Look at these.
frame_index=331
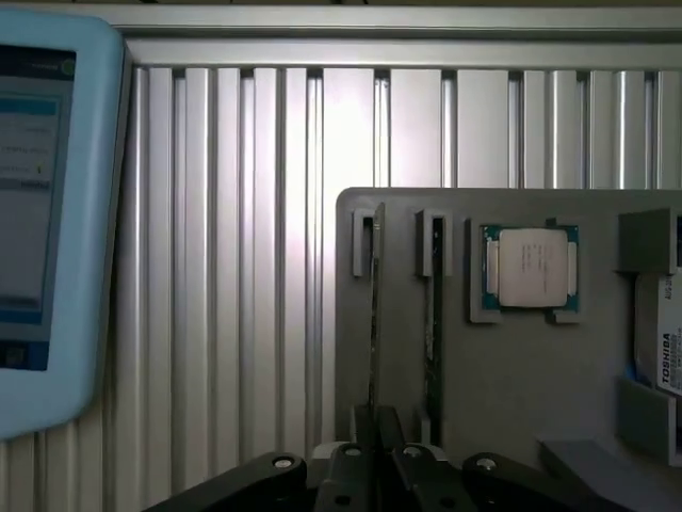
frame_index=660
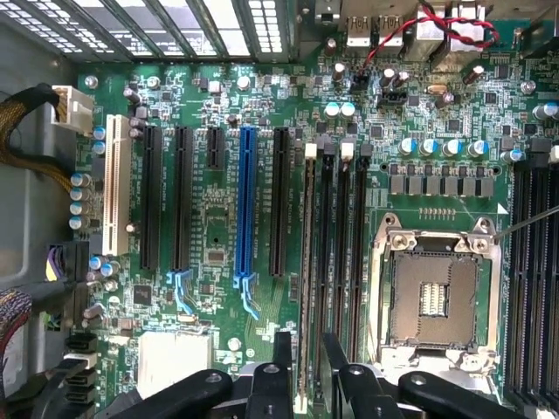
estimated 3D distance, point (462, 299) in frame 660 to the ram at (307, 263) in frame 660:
9.6 cm
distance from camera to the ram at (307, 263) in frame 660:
21.3 cm
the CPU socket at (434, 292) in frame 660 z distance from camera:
20.8 cm
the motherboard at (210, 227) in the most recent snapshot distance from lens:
22.0 cm
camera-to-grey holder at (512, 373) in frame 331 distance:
23.7 cm
